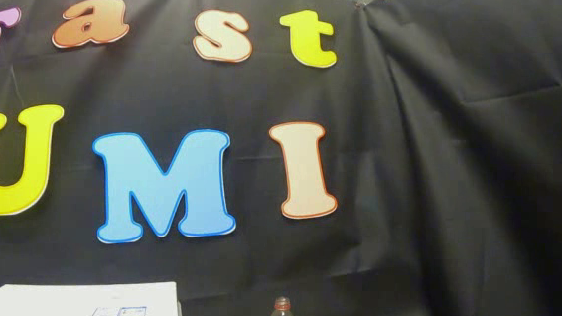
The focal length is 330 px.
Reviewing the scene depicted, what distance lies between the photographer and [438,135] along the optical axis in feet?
2.866

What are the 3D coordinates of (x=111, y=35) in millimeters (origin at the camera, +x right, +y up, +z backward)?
(-458, 423, -760)

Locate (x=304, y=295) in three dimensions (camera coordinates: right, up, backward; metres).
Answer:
(0.072, -0.415, -0.781)

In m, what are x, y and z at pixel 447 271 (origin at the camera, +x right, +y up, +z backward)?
(0.486, -0.337, -0.764)

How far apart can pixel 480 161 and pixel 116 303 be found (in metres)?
0.940

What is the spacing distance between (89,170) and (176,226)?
0.868 ft

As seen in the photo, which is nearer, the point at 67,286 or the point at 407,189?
the point at 67,286

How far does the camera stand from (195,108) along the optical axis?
0.803 meters

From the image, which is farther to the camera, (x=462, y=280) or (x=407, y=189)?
(x=407, y=189)

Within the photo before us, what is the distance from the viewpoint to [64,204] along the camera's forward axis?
0.616 meters

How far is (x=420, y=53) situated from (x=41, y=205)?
1178 mm

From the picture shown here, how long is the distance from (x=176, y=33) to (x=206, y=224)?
2.047ft

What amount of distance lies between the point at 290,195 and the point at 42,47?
2.823ft

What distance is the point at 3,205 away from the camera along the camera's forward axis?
1.783 ft

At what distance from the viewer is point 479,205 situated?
74.5cm

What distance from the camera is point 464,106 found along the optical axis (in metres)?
0.792

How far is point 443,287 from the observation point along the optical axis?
2.527 feet

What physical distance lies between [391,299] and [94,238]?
856 millimetres

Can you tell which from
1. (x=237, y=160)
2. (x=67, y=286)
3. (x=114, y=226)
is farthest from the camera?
(x=237, y=160)

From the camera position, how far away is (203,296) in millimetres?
689

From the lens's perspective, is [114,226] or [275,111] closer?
[114,226]

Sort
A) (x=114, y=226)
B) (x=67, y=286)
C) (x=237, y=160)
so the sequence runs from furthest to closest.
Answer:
(x=237, y=160) → (x=114, y=226) → (x=67, y=286)

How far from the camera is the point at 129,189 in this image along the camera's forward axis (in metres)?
0.689
